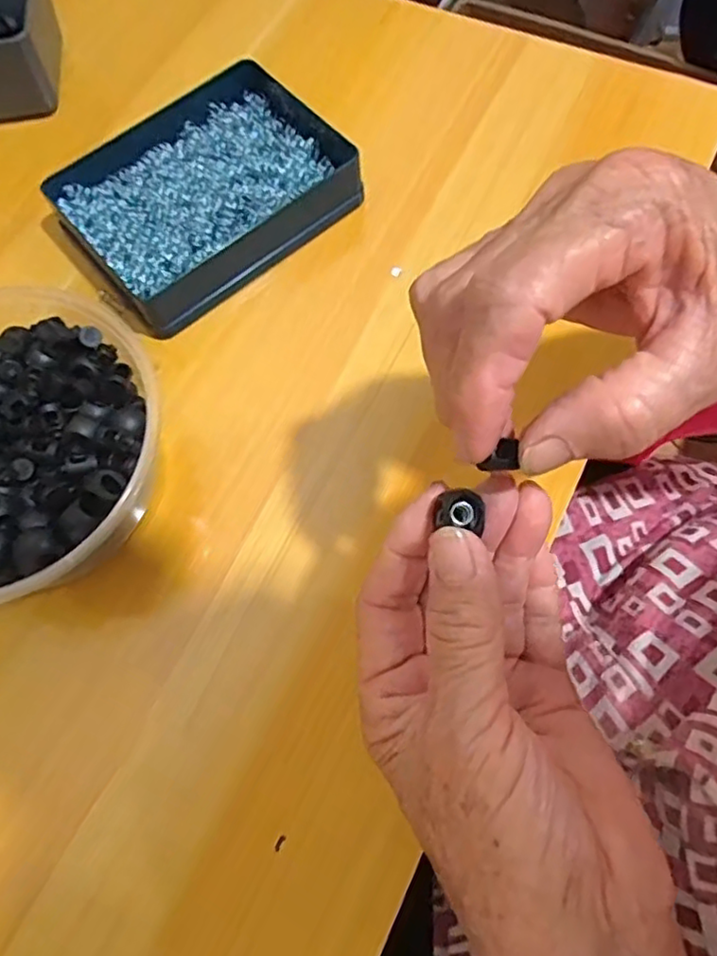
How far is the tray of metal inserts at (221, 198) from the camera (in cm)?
36.1
